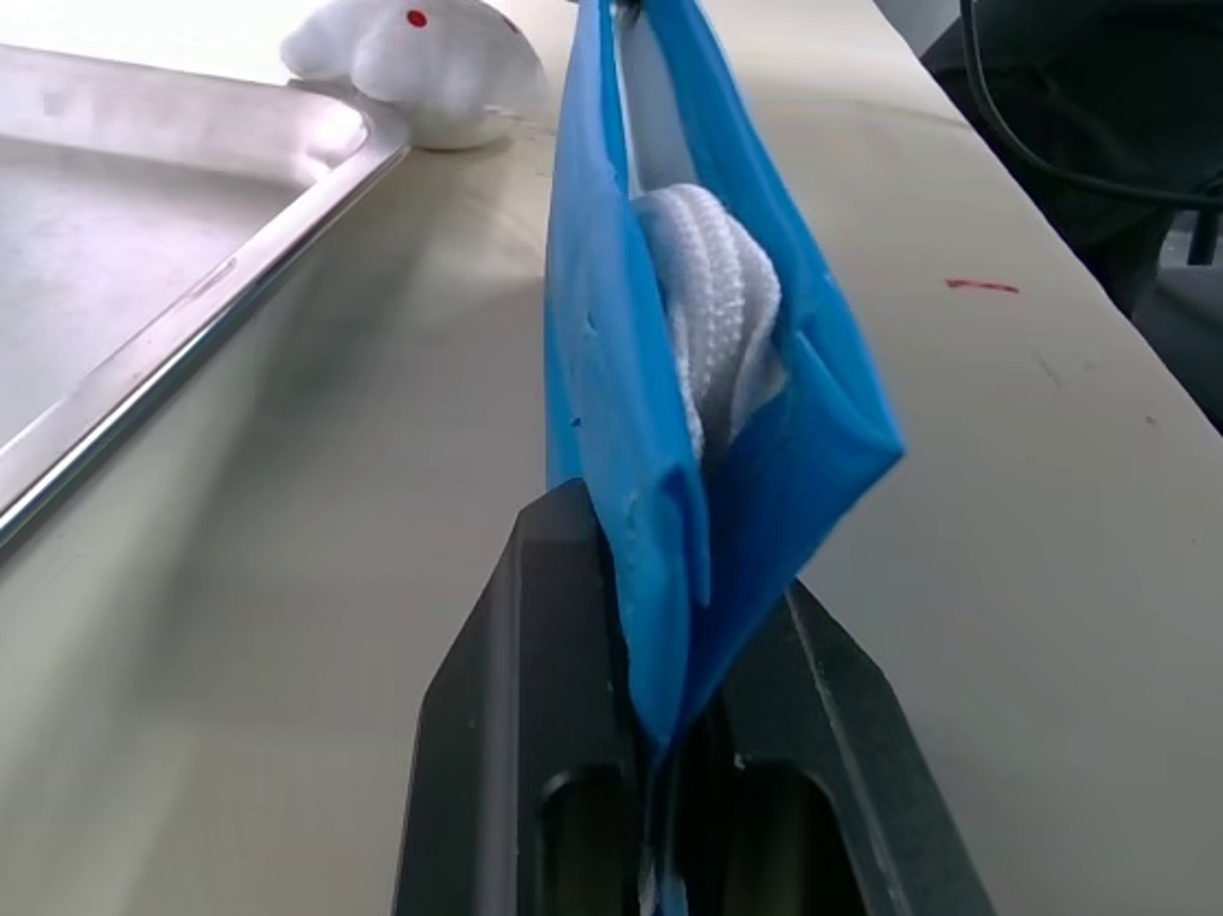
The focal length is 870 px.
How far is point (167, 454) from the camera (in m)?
0.161
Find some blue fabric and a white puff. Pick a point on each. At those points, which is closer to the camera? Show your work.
Blue fabric: pixel (706, 553), depth ~ 6.3 cm
White puff: pixel (439, 55), depth ~ 26.0 cm
Depths: 6.3 < 26.0
Answer: blue fabric
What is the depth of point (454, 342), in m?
0.196
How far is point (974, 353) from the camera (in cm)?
21.1
